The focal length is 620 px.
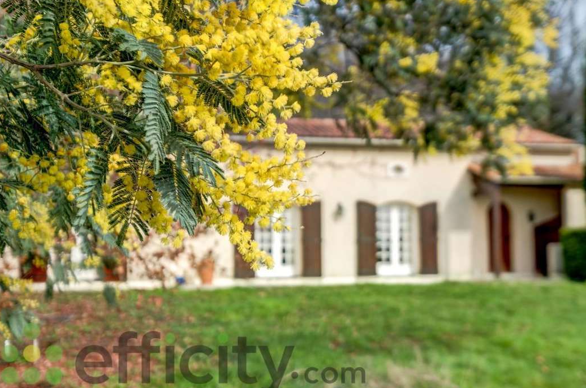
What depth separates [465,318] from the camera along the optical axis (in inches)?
353

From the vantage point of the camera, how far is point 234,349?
6659 millimetres

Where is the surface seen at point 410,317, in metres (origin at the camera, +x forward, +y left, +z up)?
(8.91, -1.71, -1.79)

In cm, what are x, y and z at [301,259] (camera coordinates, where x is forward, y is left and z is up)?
(1414, -19, -151)

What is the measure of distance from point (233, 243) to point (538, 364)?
5.78 m

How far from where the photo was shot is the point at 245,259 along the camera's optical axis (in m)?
2.22

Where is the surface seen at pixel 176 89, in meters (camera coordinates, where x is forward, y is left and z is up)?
(2.15, 0.40, 0.36)

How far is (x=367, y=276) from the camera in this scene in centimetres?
1454

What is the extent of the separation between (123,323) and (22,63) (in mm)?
5440

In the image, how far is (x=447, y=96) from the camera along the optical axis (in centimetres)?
605

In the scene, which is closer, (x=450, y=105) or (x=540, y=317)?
(x=450, y=105)

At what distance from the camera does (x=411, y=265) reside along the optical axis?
50.1ft

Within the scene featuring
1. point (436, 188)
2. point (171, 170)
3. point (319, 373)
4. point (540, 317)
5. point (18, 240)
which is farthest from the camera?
point (436, 188)

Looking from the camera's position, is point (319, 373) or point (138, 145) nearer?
point (138, 145)

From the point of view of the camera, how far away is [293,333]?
7571 mm

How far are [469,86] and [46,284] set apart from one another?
4.16 m

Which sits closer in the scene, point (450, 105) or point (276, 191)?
point (276, 191)

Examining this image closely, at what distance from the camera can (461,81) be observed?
5.90 metres

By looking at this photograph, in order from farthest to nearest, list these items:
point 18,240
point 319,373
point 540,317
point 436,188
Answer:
1. point 436,188
2. point 540,317
3. point 319,373
4. point 18,240

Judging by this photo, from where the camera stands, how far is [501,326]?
8452 millimetres

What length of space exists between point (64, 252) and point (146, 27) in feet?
11.5

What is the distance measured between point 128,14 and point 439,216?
13944mm

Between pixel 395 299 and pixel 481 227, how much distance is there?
6.07 metres
